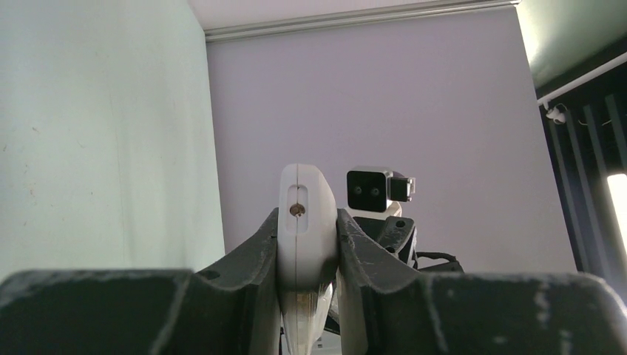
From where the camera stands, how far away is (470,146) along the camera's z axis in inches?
35.32

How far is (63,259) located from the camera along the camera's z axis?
29.4 cm

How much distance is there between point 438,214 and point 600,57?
7.489ft

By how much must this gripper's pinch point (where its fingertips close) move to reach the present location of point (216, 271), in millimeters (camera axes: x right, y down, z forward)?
(-23, 4, -70)

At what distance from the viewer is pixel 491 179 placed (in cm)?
88.2

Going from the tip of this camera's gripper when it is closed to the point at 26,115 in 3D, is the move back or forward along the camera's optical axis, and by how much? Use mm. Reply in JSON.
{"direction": "forward", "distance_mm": 126}

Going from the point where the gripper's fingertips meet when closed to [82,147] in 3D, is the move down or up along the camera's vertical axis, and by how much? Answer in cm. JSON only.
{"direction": "up", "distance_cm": 5.2}

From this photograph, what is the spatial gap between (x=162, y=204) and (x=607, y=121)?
293.6 centimetres

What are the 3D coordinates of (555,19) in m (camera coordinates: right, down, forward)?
(1.595, -1.053, 2.094)

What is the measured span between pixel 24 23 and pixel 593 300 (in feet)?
1.372

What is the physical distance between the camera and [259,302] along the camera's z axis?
0.229 feet

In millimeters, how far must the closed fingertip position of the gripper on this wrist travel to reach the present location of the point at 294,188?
39

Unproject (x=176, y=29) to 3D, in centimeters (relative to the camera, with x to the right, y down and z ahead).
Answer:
(-29.8, -31.6, 67.4)

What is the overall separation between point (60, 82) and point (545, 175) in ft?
3.508

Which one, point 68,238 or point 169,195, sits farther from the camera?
point 169,195

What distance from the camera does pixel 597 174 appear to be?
2.346 m

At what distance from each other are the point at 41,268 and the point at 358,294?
320 millimetres

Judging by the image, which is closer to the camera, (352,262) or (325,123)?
(352,262)

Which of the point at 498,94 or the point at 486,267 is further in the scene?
the point at 498,94

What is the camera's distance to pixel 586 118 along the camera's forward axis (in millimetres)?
2353

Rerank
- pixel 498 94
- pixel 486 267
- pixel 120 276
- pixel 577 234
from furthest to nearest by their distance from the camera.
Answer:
pixel 577 234 > pixel 498 94 > pixel 486 267 > pixel 120 276

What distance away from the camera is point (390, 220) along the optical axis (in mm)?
270

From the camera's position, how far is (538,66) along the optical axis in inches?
96.28

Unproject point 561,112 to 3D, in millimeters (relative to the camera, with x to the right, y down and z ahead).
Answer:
(1942, -515, 2487)

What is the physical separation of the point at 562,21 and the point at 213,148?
2.494 metres

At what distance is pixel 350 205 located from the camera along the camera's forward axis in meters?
0.320

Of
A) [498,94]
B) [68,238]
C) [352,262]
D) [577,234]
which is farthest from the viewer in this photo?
[577,234]
